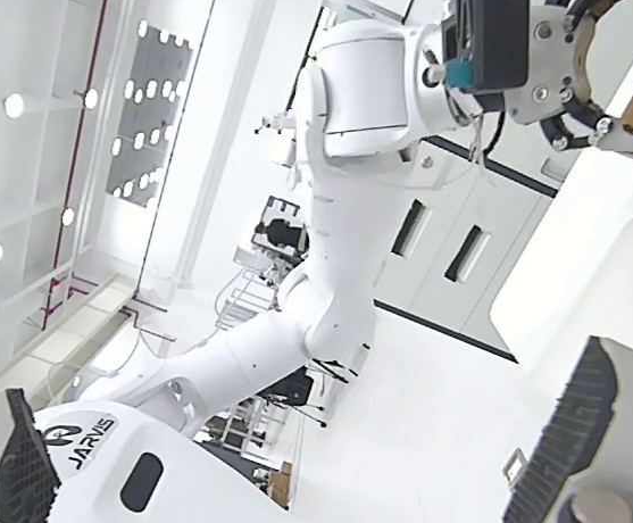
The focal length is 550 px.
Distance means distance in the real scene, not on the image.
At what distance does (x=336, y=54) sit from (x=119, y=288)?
6.73 meters

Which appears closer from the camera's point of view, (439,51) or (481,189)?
(439,51)

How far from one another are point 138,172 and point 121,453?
6.62 meters

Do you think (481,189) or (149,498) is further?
(481,189)

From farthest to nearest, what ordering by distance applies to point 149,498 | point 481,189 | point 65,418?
1. point 481,189
2. point 65,418
3. point 149,498

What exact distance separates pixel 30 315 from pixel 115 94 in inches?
106.87

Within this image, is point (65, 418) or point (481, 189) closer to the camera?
point (65, 418)

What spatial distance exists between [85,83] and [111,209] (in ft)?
4.50

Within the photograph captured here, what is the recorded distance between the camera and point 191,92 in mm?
6526

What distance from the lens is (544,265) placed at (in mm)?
834

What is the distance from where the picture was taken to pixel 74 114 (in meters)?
6.24

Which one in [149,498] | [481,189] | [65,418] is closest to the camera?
[149,498]

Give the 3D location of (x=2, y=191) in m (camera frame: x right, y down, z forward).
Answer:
(-3.090, -0.662, 5.434)

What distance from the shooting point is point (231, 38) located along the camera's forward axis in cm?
645.3

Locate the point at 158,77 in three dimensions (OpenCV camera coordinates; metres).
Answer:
(-1.831, -2.015, 6.514)

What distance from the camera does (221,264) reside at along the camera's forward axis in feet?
21.87

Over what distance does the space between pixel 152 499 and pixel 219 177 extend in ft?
20.94

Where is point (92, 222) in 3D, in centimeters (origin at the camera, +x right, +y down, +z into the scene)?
(-275.7, -44.4, 670.9)

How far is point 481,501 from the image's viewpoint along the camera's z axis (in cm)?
217.4

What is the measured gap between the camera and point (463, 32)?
14.10 inches

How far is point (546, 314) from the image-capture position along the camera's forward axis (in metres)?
0.77

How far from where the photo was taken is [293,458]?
5.07 metres

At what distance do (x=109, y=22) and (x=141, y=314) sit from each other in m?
3.22
